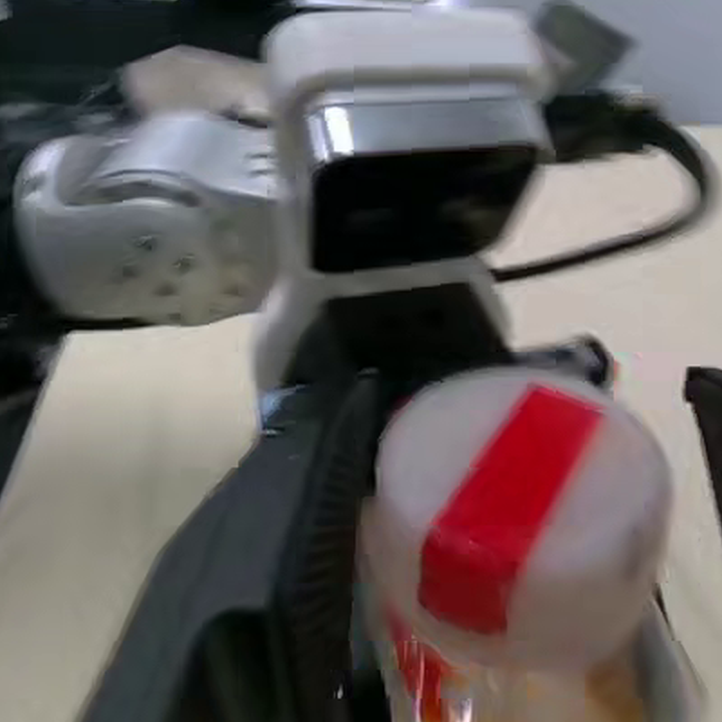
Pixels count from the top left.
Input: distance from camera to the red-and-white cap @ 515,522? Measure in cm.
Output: Depth: 8.8 cm.
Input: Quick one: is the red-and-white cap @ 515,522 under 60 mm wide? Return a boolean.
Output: true
